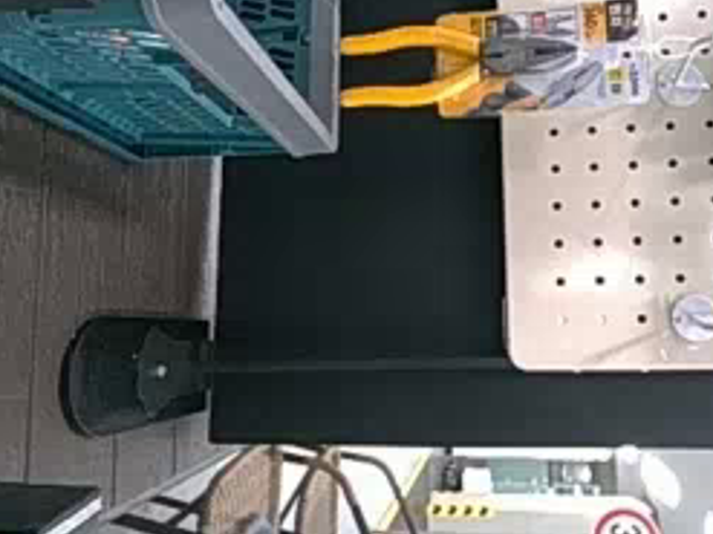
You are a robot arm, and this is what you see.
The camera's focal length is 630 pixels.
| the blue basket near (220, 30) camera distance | 24.7cm |
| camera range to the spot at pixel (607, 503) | 269.6cm |
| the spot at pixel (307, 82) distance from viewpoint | 42.6cm |
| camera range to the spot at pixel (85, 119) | 41.1cm |
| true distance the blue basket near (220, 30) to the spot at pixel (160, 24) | 2.2cm |
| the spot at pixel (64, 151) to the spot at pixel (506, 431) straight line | 37.5cm |
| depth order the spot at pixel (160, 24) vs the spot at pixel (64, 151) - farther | the spot at pixel (64, 151) |
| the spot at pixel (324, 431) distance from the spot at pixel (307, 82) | 28.4cm |
